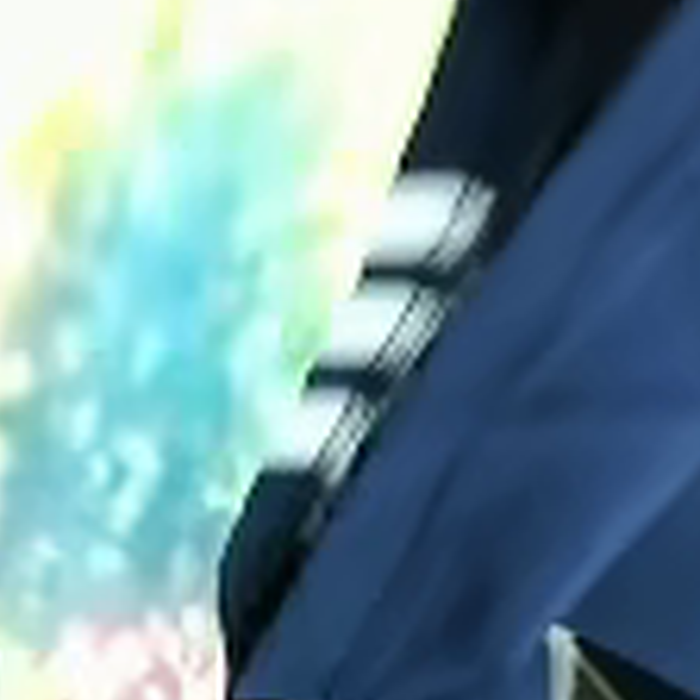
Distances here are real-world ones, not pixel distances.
The spot at column 109, row 340 lies at a distance from the spot at column 171, row 321 of about 1.0 centimetres.
The spot at column 65, row 434 lies at a distance from the spot at column 196, row 665 of about 4.8 centimetres.
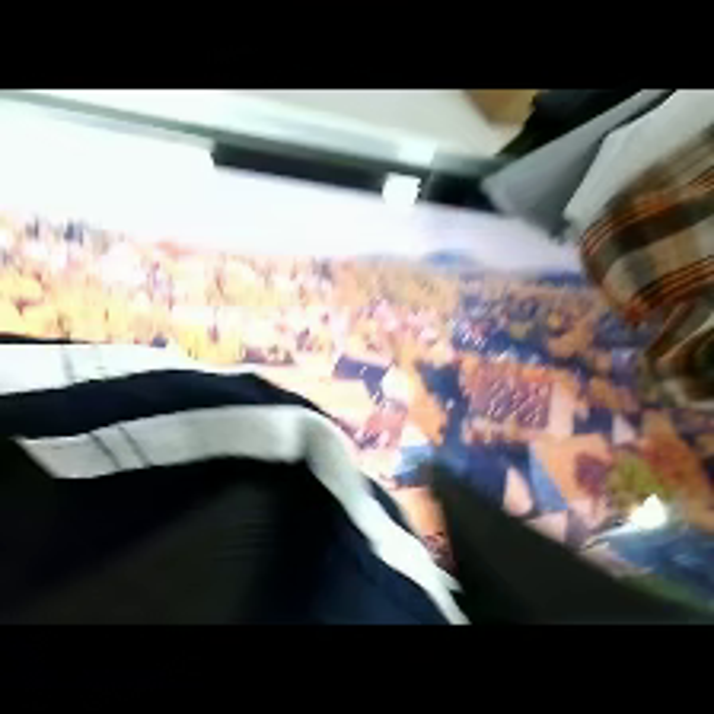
The spot at column 482, row 444 lies at a distance from the spot at column 642, row 451 of about 22.9 centimetres.
The spot at column 565, row 479 lies at a distance from the spot at column 119, row 320 of about 44.8 centimetres.
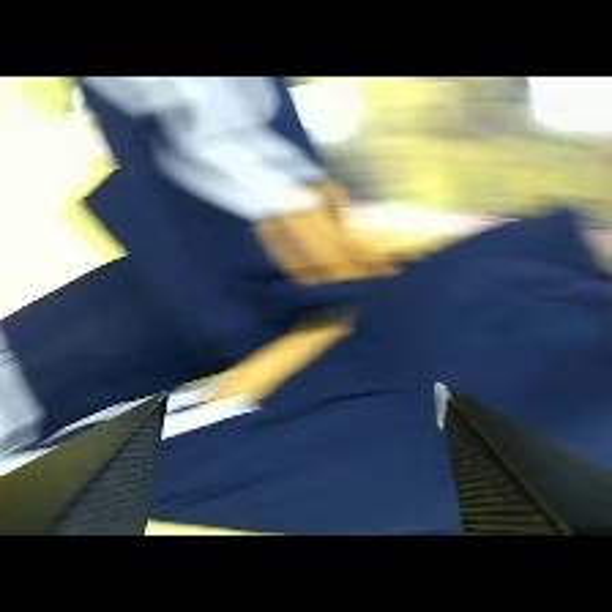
The spot at column 157, row 102 lies at a distance from the spot at column 157, row 269 of about 8.7 centimetres.
The spot at column 408, row 187 lies at a distance from the spot at column 258, row 364 of about 13.9 centimetres.
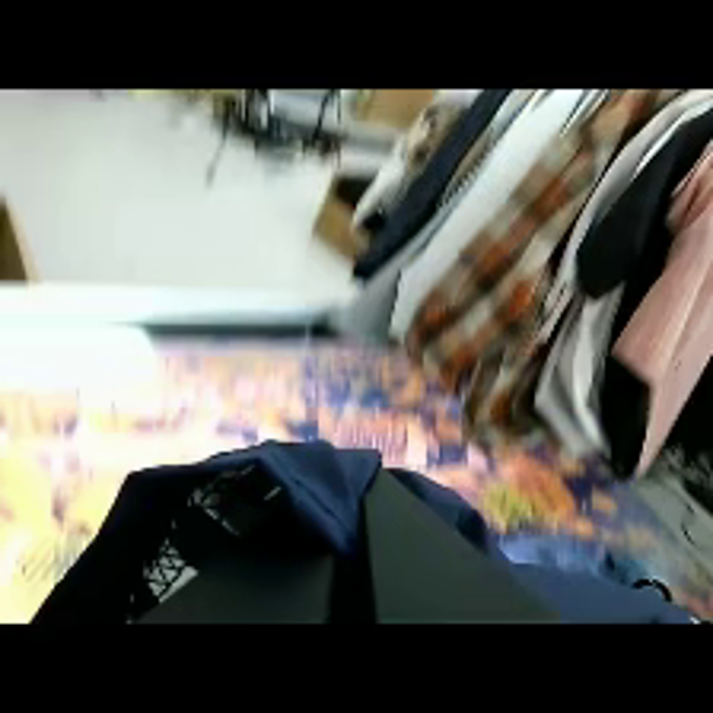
The spot at column 415, row 361 lies at a distance from the spot at column 128, row 437 of about 52.8 centimetres.
The spot at column 36, row 412 lies at a distance from the spot at column 542, row 501 of about 72.3 centimetres.
